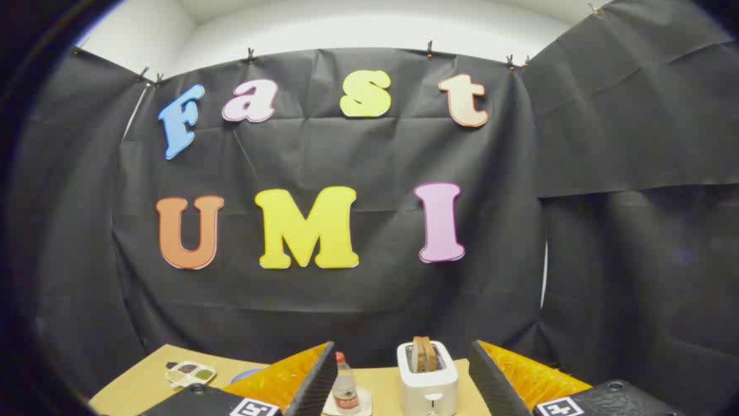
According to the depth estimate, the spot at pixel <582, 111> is 23.6 in from the camera.
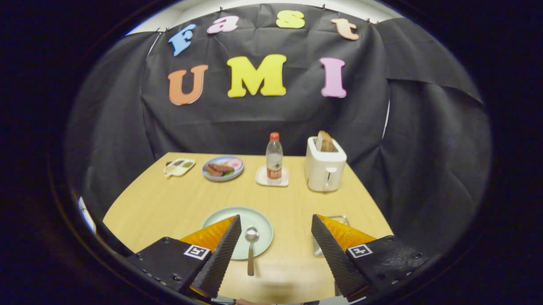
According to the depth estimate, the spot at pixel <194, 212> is 15.7 in from the camera.
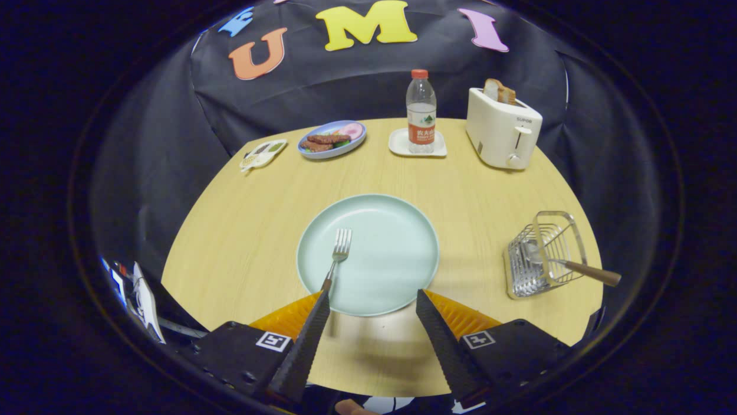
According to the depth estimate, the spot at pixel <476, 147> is 15.2 in from the camera.
